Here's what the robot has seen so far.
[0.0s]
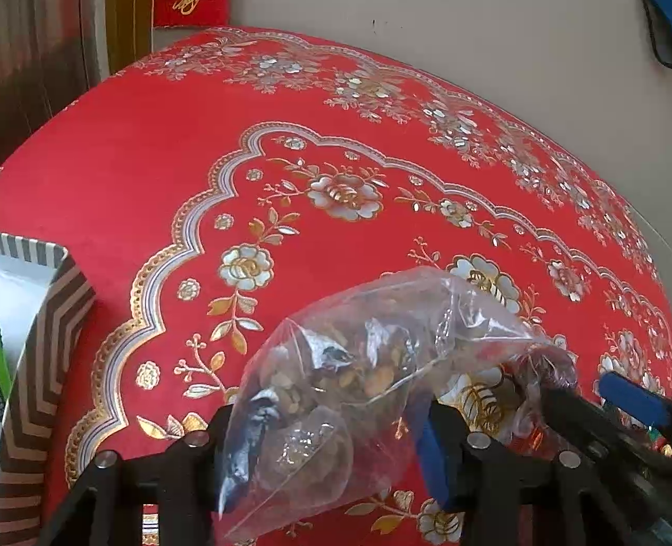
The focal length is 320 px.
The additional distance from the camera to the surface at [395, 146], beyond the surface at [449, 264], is 6.2 centimetres.
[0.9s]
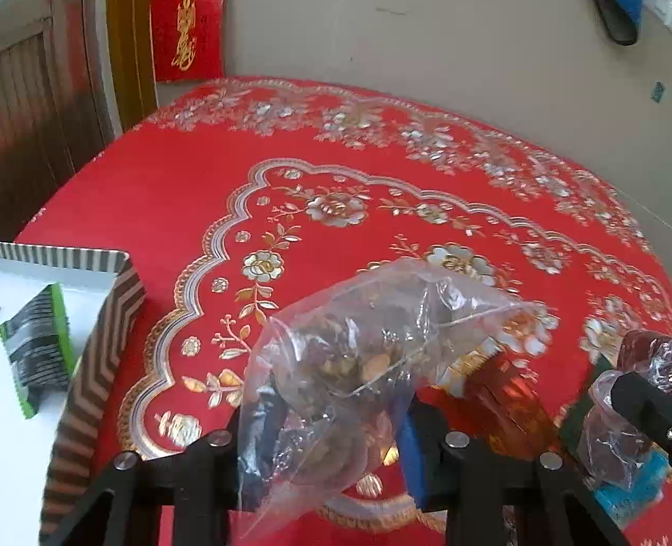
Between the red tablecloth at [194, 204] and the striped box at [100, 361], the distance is 15.1 centimetres.
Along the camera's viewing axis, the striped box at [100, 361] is 12.2 centimetres out.
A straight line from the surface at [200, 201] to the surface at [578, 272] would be 35.8 centimetres long.
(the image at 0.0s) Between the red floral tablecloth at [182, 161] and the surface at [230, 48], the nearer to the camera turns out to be the red floral tablecloth at [182, 161].
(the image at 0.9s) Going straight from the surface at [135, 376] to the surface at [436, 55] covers 58.2 centimetres.
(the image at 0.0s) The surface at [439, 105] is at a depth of 34.3 centimetres.
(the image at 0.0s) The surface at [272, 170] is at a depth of 19.7 centimetres.
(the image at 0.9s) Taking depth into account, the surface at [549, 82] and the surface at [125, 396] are 69.6 centimetres apart.
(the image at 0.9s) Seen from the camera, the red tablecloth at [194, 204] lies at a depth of 23.8 centimetres.
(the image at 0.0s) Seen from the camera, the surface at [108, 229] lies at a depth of 14.5 centimetres.
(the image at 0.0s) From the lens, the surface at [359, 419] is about 7.7 centimetres away.
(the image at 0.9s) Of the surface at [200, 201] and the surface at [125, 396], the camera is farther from the surface at [200, 201].
